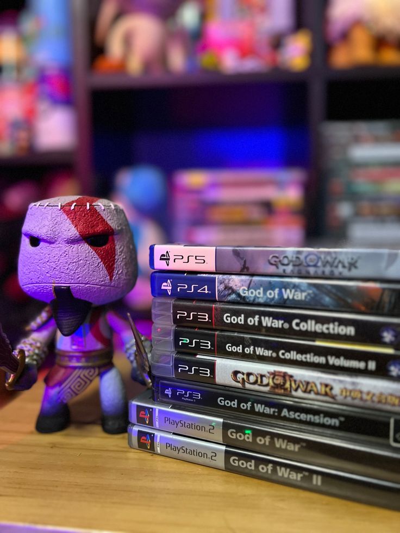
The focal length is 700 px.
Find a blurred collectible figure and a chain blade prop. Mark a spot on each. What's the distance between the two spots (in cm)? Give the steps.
Blurred collectible figure: pixel (142, 221), depth ≈ 83.7 cm
Chain blade prop: pixel (141, 354), depth ≈ 43.2 cm
Offset in the image plane ≈ 11.3 cm
Depth offset = 83.7 − 43.2 = 40.5 cm
Straight-line distance = √(offset in the image plane² + depth offset²) = √(11.3² + 40.5²) = 42.0 cm
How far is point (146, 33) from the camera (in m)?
0.75
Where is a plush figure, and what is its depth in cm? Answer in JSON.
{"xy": [77, 303], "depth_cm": 42.9}
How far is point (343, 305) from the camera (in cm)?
37.6
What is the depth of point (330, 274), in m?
0.38
